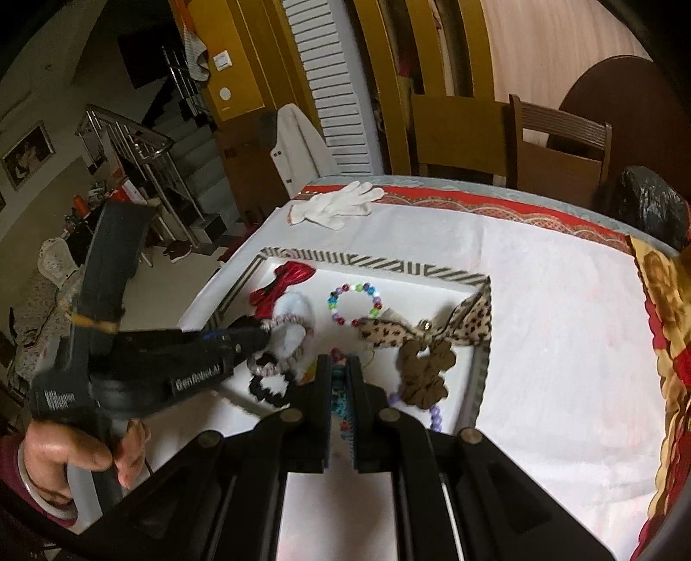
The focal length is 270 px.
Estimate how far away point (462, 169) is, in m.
0.808
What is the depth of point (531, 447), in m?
0.169
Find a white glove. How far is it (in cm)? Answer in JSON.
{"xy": [324, 209], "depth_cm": 49.1}
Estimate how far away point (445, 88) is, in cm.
63.3
